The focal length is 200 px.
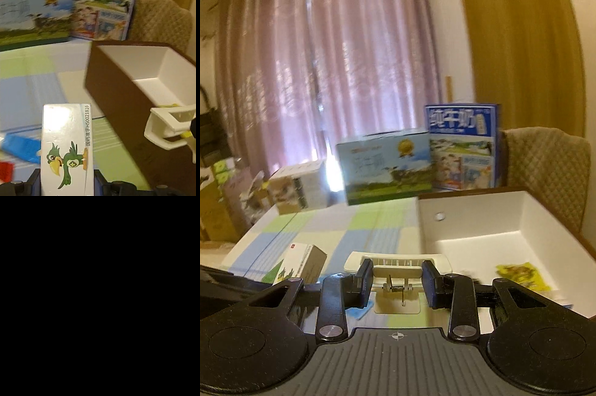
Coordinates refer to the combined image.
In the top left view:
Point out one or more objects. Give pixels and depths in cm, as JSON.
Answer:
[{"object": "green parrot", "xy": [67, 158], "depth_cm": 13.1}, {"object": "blue tube", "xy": [19, 146], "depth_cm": 28.9}, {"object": "blue milk box", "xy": [102, 1], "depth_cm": 60.3}, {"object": "brown box", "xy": [128, 104], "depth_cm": 32.3}]

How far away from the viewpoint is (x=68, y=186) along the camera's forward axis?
0.401 ft

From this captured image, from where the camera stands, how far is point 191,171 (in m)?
0.21

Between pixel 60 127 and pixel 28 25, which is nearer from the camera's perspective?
pixel 60 127

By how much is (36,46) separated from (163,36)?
571 mm

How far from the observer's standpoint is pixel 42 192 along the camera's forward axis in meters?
0.12

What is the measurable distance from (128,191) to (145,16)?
801 mm

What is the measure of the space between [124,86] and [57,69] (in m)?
0.24

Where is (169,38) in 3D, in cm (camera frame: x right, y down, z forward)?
(34.2, -28.3, 89.0)

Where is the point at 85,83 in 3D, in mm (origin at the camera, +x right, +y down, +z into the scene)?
(-27, -33, 454)

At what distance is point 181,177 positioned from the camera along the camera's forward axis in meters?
0.23

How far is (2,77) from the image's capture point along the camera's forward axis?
438 millimetres

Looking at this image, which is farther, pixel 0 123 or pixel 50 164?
pixel 0 123

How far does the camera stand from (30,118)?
0.36m

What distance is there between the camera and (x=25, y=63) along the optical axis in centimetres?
50.3

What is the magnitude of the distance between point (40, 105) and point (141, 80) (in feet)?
0.93

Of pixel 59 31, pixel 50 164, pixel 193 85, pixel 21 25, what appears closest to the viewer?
pixel 50 164

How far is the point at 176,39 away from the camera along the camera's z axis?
2.985 ft
